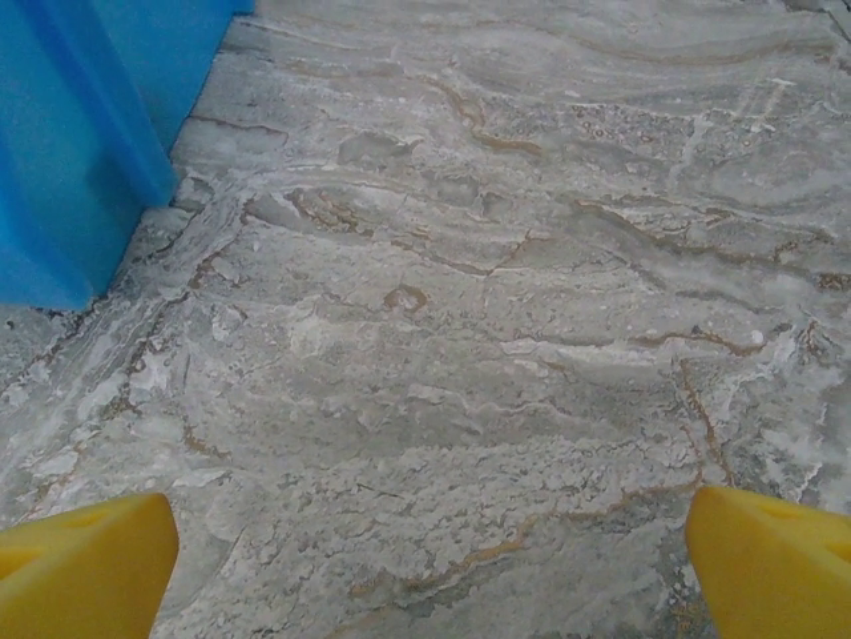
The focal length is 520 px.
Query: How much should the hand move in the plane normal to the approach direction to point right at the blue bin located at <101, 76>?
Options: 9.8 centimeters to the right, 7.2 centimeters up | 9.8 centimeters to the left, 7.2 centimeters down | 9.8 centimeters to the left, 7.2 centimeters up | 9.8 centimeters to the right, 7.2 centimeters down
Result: 9.8 centimeters to the left, 7.2 centimeters up
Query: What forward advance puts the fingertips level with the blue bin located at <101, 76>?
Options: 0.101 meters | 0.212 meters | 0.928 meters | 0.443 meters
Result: 0.101 meters
